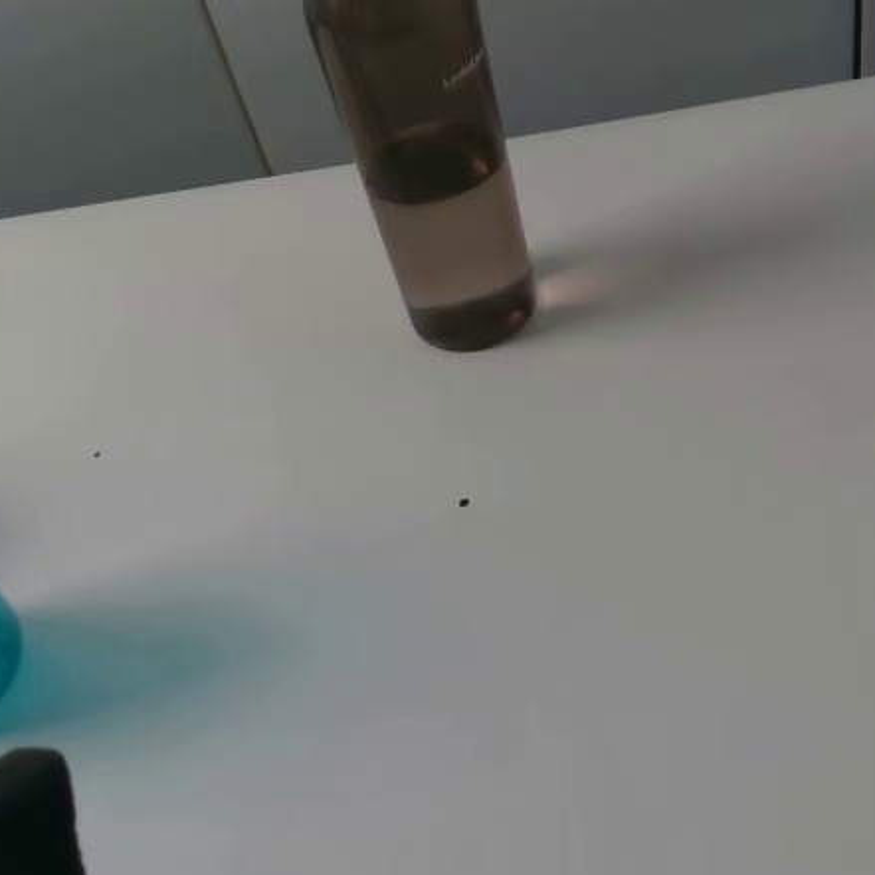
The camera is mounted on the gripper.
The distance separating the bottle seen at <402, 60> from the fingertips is 15.7 inches.
